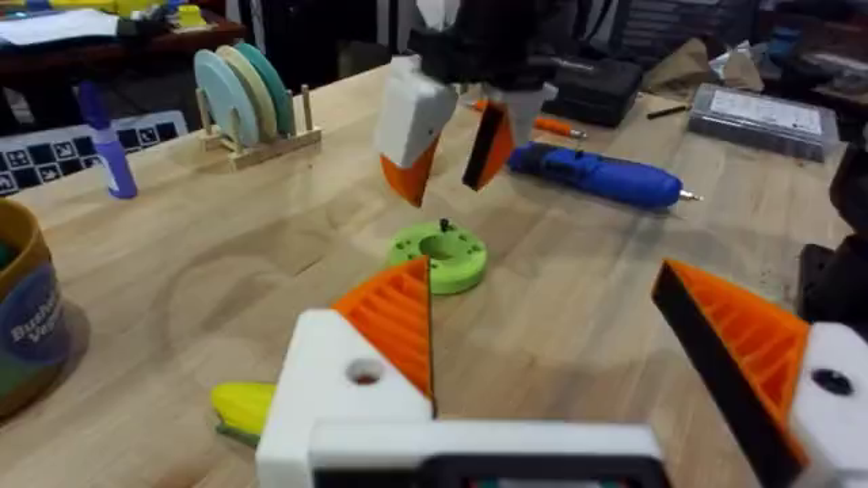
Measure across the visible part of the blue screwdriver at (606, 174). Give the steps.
Actual size ≈ 4.6 cm
Endpoints: (600, 196), (611, 157)
Size in the image = √((611 - 600)² + (196 - 157)²) = 41 px
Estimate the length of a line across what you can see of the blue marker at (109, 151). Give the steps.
Actual size ≈ 11.9 cm
Endpoints: (85, 81), (126, 199)
Size in the image = √((126 - 85)² + (199 - 81)²) = 125 px
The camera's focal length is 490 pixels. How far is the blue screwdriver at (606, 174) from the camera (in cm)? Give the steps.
Depth = focal length × actual size / size in the image = 490 × 4.6 / 41 = 55.0 cm
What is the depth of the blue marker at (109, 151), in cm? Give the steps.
Depth = focal length × actual size / size in the image = 490 × 11.9 / 125 = 46.6 cm
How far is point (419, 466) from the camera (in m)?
0.10
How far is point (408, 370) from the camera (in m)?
0.14
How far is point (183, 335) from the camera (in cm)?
37.5
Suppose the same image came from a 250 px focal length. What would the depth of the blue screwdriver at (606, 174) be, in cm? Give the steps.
Depth = focal length × actual size / size in the image = 250 × 4.6 / 41 = 28.0 cm
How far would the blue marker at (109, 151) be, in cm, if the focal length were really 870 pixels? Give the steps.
Depth = focal length × actual size / size in the image = 870 × 11.9 / 125 = 82.8 cm
